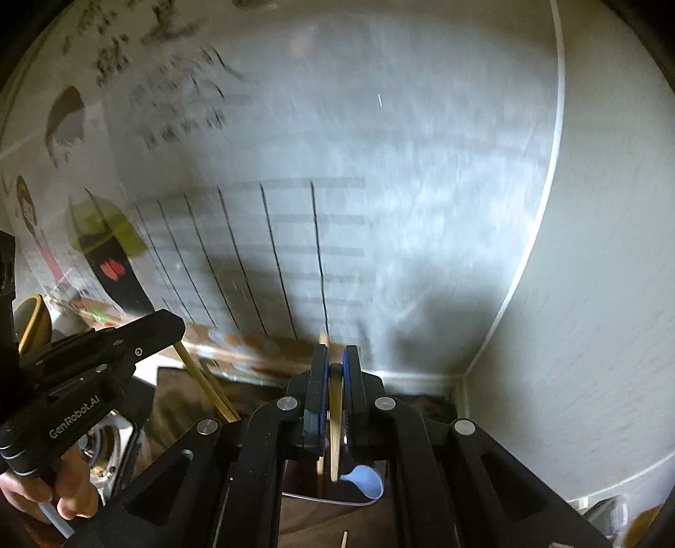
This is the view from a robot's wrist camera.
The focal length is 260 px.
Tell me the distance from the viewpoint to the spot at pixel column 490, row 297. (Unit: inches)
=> Close to 9 inches.
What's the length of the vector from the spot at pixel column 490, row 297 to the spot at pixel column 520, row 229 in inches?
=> Roughly 3 inches in a straight line.
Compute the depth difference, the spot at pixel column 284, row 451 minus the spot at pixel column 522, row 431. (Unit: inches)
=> My estimate is -3 inches.
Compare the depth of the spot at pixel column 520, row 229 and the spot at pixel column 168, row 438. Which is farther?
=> The spot at pixel column 168, row 438.
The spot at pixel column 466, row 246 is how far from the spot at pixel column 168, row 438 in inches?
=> 18 inches
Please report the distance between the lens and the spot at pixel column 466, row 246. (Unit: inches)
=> The camera is 8 inches from the spot at pixel column 466, row 246.
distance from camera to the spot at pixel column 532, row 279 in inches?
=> 7 inches or so.
